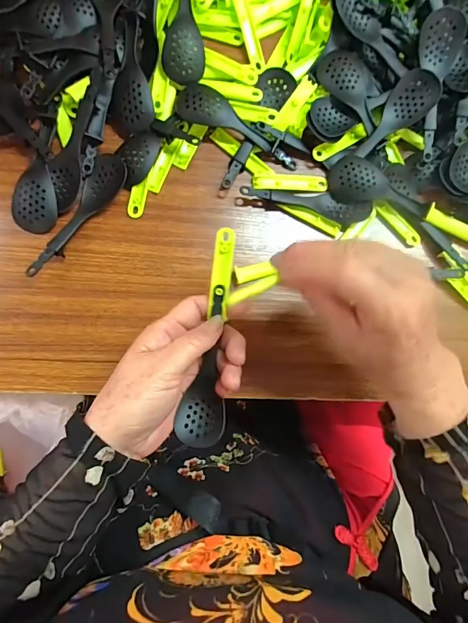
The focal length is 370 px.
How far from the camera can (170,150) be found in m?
0.353

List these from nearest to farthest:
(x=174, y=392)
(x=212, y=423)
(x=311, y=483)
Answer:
(x=174, y=392), (x=212, y=423), (x=311, y=483)

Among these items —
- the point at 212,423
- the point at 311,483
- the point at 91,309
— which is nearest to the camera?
the point at 212,423

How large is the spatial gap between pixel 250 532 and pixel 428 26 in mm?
490

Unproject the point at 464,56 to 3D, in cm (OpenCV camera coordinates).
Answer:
(22.3, -24.8, 35.5)

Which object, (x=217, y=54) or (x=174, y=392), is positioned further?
(x=217, y=54)

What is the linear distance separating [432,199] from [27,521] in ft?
1.507

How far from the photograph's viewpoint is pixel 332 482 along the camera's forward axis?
0.386 meters

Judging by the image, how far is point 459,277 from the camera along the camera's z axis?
1.208 ft

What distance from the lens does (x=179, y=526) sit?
320mm

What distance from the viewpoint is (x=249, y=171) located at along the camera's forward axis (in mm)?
363

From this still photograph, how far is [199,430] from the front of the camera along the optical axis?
302 mm

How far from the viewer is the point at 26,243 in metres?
0.333

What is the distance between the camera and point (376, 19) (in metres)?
0.360

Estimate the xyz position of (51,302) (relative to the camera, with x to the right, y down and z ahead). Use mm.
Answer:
(-165, -9, 331)

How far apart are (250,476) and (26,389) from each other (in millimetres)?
223

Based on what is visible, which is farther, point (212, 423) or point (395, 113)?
point (395, 113)

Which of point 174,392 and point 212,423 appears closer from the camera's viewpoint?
point 174,392

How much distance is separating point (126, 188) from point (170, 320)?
14.4cm

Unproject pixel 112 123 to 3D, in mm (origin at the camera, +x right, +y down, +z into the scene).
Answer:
(-115, -178, 345)

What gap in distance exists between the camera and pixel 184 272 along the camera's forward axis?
348 millimetres

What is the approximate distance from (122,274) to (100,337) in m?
0.062

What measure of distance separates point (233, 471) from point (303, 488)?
0.072 m
